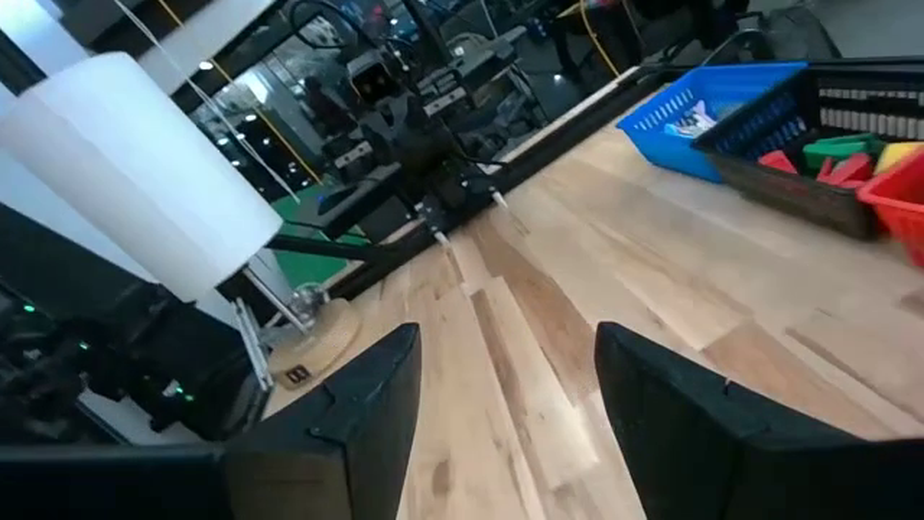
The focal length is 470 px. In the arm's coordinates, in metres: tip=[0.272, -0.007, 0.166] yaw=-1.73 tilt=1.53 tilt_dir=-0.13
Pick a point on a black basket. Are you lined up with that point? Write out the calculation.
Black basket: pixel (832, 101)
Where the gripper would land if lowered vertically: below the picture
Offset right in the picture ~ 0.243 m
Offset up in the picture ~ 0.292 m
Picture right, in the arm's axes = (cos(yaw), sin(yaw)) = (cos(-1.73), sin(-1.73)) = (-0.159, -0.987)
Picture up, in the arm's axes = (-sin(yaw), cos(yaw)) = (0.987, -0.159)
Move = offset right * picture right + offset up * picture up = 0.243 * (-0.159, -0.987) + 0.292 * (0.987, -0.159) = (0.250, -0.286) m
Target = tip + move = (0.272, -0.007) + (0.250, -0.286) = (0.522, -0.293) m
Distance to move = sqrt(0.250**2 + (-0.286)**2) = 0.380 m
Lined up (within 0.02 m)? 0.380 >= 0.02, so no
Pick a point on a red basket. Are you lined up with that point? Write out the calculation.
Red basket: pixel (892, 192)
Where the gripper would land if lowered vertically: below the picture
Offset right in the picture ~ 0.174 m
Offset up in the picture ~ 0.147 m
Picture right, in the arm's axes = (cos(yaw), sin(yaw)) = (cos(-1.73), sin(-1.73)) = (-0.159, -0.987)
Picture up, in the arm's axes = (-sin(yaw), cos(yaw)) = (0.987, -0.159)
Move = offset right * picture right + offset up * picture up = 0.174 * (-0.159, -0.987) + 0.147 * (0.987, -0.159) = (0.117, -0.195) m
Target = tip + move = (0.272, -0.007) + (0.117, -0.195) = (0.389, -0.202) m
Distance to move = sqrt(0.117**2 + (-0.195)**2) = 0.227 m
Lined up (within 0.02 m)? 0.227 >= 0.02, so no
